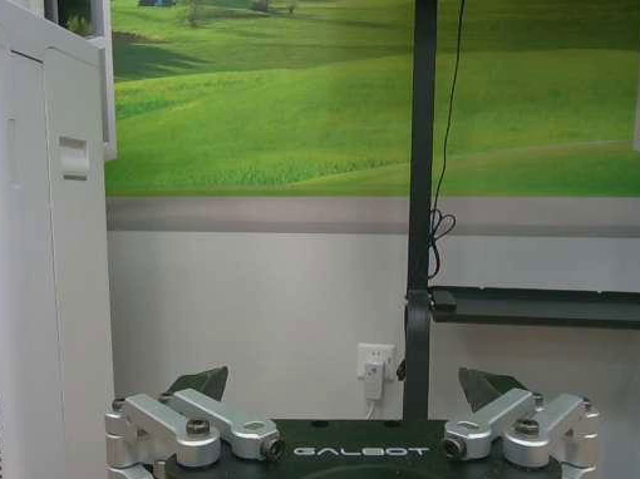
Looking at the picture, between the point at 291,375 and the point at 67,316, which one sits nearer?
the point at 67,316

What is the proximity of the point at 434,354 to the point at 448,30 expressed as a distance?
70.7cm

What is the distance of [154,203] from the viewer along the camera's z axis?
1.220 meters

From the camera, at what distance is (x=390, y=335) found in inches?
44.64

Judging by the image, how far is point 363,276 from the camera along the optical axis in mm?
1136

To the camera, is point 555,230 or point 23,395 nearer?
point 23,395

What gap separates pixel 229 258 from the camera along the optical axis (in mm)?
1196

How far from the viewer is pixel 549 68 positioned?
1.024 metres

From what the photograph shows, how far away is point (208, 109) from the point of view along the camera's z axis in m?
1.174

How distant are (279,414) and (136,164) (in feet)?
2.338

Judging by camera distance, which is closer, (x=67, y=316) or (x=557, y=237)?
(x=67, y=316)

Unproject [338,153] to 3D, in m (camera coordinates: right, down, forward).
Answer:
(0.041, -0.193, 1.124)

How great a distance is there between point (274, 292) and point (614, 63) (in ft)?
2.861

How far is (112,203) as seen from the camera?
124.2cm

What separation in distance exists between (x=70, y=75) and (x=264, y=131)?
0.418m

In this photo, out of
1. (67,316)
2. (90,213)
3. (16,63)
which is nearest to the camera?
(16,63)

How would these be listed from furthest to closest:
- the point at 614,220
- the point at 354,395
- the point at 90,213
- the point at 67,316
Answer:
the point at 354,395, the point at 614,220, the point at 90,213, the point at 67,316

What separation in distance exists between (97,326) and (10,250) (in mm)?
266

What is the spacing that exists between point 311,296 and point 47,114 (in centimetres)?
65.0

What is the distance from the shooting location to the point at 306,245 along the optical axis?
3.790ft

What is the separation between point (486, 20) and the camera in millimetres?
1040

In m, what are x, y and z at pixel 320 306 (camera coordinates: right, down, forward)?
(0.001, 0.160, 1.162)

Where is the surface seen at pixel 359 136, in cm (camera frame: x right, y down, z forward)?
(8.8, -23.0, 111.1)
